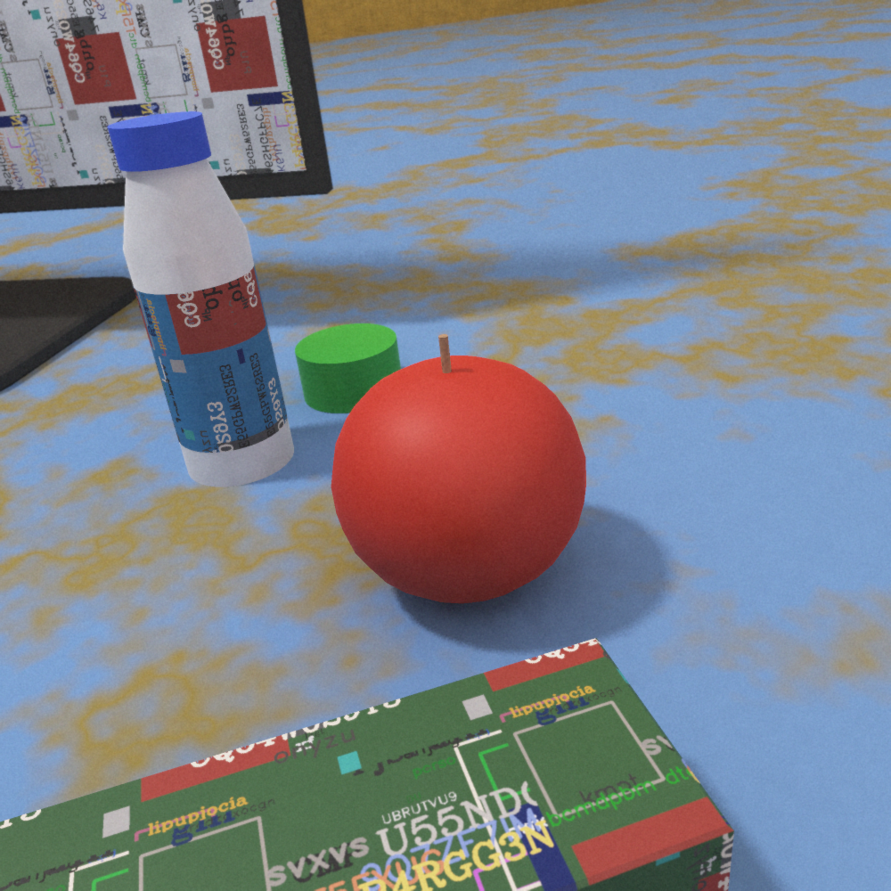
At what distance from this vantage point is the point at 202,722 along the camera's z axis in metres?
0.21

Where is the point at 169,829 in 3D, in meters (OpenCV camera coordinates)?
(-0.047, 0.066, 0.145)

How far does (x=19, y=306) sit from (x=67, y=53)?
0.575ft

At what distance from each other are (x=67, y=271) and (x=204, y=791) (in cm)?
54.6

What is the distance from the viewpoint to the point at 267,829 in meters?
0.14

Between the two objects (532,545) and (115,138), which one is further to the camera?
(115,138)

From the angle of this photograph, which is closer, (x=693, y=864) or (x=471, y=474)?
(x=693, y=864)

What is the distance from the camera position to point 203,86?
388 millimetres

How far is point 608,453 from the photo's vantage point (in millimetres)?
309

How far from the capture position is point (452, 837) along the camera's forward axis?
13.8 cm

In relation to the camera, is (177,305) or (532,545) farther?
(177,305)

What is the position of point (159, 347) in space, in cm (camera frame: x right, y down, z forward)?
(-10.0, -3.4, 29.4)

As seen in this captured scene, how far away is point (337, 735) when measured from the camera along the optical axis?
0.16 m

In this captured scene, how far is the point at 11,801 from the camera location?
0.20 meters

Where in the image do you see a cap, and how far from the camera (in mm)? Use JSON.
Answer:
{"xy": [345, 364], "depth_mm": 349}

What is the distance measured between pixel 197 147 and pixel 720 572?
20.9cm

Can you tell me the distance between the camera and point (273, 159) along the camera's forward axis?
0.40 meters

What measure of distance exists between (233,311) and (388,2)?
9.952 feet
